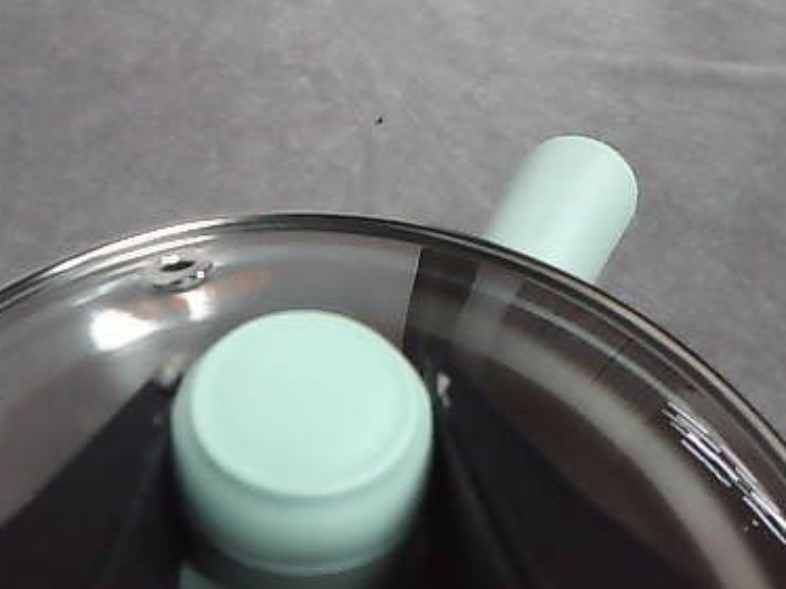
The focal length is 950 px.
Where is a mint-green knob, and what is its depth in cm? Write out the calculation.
Pixel: (303, 419)
Endpoints: (301, 310), (301, 573)
Size in the image = 573 - 310 = 263 px
Actual size: about 3.1 cm
Distance from the camera = focal length * actual size / size in the image = 950 * 3.1 / 263 = 11.2 cm
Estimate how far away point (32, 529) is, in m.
0.083
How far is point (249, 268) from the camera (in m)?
0.190
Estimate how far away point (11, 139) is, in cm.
45.2
